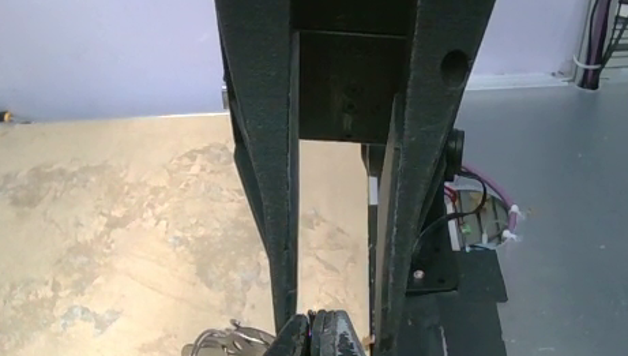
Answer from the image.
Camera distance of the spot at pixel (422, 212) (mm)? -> approx. 161 mm
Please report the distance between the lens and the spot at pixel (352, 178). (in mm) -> approx. 682 mm
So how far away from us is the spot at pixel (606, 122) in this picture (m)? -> approx. 0.705 m
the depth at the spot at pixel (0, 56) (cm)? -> approx. 85.8 cm
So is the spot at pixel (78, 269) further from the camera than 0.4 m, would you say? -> yes
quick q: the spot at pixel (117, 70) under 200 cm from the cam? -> yes
